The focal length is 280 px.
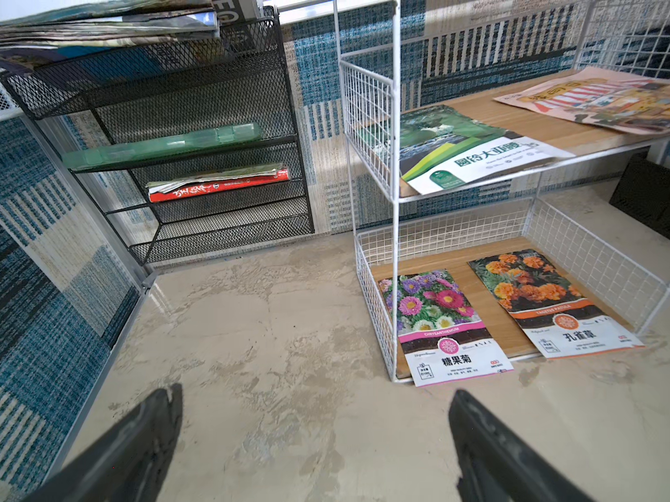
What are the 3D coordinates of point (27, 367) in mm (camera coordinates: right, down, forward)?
(-428, 153, 359)

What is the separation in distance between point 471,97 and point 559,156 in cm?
18.8

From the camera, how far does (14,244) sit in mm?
362

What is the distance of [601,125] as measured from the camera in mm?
241

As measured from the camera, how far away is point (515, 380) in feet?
1.161

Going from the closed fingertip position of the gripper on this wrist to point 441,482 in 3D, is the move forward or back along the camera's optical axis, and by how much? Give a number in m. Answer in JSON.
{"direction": "forward", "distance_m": 0.193}

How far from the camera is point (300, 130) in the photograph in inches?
20.77

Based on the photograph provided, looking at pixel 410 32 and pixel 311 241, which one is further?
pixel 311 241

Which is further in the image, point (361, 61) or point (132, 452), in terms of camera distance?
point (361, 61)

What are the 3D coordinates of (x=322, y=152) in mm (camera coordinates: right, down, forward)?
(-28, -185, 555)

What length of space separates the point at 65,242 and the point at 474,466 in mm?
616

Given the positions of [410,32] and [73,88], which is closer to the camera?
[73,88]

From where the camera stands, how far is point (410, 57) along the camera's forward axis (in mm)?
482

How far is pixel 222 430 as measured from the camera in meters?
0.343

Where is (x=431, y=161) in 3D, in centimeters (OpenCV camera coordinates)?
(7.8, -6.9, 23.7)

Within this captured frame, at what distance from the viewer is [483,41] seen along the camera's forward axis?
484mm

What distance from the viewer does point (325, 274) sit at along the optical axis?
0.538 metres

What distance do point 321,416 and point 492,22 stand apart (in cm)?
61.4

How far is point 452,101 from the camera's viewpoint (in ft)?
1.190

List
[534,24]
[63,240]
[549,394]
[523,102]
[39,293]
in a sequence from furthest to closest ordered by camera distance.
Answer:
[534,24] > [63,240] > [39,293] > [549,394] > [523,102]

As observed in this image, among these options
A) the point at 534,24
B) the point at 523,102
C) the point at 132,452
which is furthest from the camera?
the point at 534,24

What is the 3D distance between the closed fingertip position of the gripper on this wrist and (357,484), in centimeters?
26.4

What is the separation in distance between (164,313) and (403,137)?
50.4cm

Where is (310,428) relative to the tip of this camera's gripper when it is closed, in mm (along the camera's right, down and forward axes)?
(-22, 149, 240)

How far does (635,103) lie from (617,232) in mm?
363

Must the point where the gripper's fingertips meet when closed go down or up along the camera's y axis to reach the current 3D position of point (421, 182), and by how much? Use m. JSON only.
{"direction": "up", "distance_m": 0.097}

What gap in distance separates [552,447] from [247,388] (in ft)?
1.131
